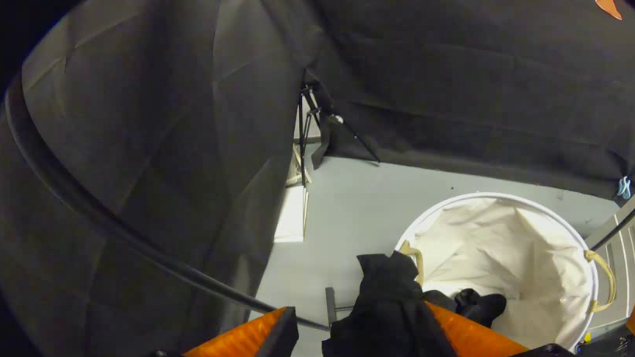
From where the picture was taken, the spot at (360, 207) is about 34 in away.
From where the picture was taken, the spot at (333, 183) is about 37 in away.
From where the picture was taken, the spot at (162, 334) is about 16 in away.
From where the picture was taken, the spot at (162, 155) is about 19 in away.
